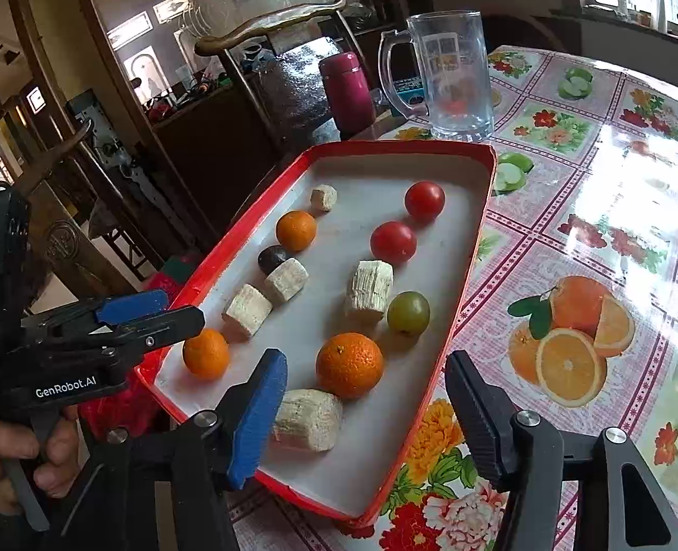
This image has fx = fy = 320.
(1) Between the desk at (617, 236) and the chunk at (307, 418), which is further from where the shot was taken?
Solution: desk
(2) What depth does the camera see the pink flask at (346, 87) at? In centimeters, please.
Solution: 44.6
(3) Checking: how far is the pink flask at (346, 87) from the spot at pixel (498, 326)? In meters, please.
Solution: 0.434
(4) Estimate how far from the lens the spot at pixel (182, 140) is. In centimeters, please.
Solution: 98.8
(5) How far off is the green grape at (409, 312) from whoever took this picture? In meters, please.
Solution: 0.177
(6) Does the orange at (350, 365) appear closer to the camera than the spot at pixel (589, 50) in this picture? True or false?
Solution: True.
